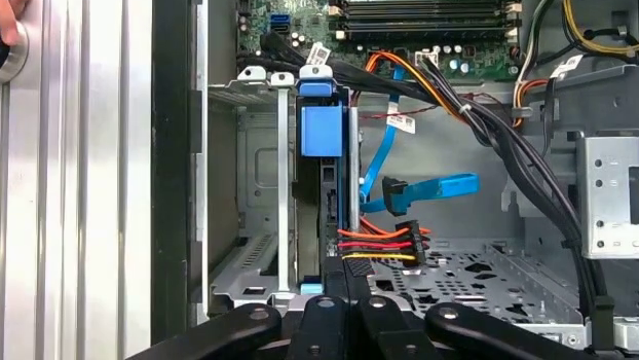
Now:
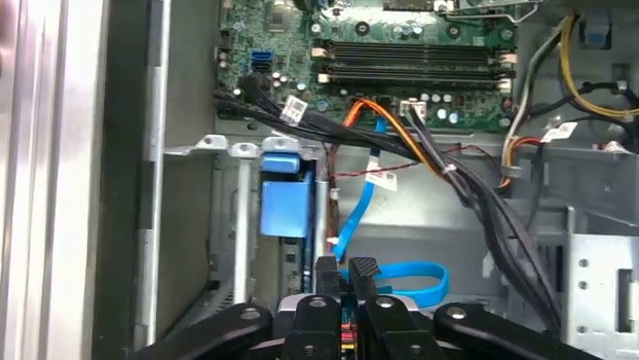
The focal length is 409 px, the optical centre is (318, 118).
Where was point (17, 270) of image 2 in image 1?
[53, 237]
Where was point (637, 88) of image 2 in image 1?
[636, 33]
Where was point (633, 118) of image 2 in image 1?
[635, 54]
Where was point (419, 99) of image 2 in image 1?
[432, 50]
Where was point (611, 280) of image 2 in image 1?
[624, 177]
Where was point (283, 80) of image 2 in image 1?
[301, 40]
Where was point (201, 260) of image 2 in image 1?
[233, 214]
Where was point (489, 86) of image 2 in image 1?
[497, 36]
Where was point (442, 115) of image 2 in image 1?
[454, 66]
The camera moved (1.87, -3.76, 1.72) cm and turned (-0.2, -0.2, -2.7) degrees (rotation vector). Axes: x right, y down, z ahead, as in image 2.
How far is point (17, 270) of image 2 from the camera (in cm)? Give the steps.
Match in image 1: (53, 237)
Lens distortion: small
With the camera's turn undone = (53, 237) rotated by (0.2, 0.2, 2.7) degrees = (50, 223)
Parallax in y = 223 - 270 = -47 px
Pixels from centre = 223 - 118 = 105 px
Depth = (focal length × move down - pixels from centre × move ahead) / parallax = (409 × (-3.76) - 105 × 1.72) / (-47) = (-1537.84 - 180.6) / (-47) = -1718.44 / (-47) = 36.6 cm
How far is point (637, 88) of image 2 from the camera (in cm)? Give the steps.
Match in image 1: (636, 33)
Lens distortion: small
With the camera's turn undone = (636, 33) rotated by (0.2, 0.2, 2.7) degrees = (642, 46)
Parallax in y = 46 - 88 = -42 px
Pixels from centre = 46 - 118 = -72 px
Depth = (focal length × move down - pixels from centre × move ahead) / parallax = (409 × (-3.76) - (-72) × 1.72) / (-42) = (-1537.84 - (-123.84)) / (-42) = -1414 / (-42) = 33.7 cm
